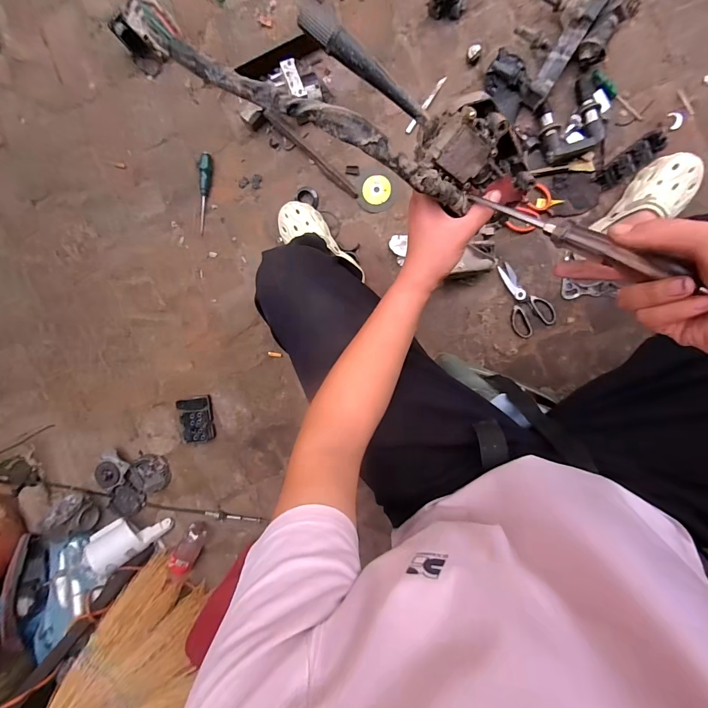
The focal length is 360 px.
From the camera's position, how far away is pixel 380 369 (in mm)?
380

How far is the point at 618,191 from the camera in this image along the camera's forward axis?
77.3 cm

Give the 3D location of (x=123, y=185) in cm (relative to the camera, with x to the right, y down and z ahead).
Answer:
(-60.5, -44.1, 93.6)

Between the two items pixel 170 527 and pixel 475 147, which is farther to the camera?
pixel 170 527

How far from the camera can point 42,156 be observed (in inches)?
36.97

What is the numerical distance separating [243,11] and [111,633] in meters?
1.524

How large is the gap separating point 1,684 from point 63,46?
159.3 cm

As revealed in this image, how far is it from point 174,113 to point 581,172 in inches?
37.87

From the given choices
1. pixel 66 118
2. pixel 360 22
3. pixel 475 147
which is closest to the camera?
pixel 475 147

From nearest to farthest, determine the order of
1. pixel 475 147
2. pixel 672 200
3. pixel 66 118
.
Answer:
pixel 475 147, pixel 672 200, pixel 66 118

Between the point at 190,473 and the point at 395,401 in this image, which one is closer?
the point at 395,401

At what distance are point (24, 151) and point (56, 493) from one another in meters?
0.960

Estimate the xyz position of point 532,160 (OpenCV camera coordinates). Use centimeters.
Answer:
(40.1, -43.5, 80.2)

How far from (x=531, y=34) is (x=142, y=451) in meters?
1.378

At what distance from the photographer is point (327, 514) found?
0.292 m

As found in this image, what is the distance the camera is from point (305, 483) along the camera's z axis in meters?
0.341

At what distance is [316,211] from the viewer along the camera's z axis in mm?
846

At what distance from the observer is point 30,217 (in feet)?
3.170

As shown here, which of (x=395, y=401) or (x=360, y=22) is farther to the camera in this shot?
(x=360, y=22)

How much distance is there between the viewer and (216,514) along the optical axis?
1013mm

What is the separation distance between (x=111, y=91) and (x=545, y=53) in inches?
40.12

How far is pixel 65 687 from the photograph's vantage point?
836 mm

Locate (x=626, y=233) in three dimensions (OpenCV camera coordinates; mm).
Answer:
(179, -79, 234)
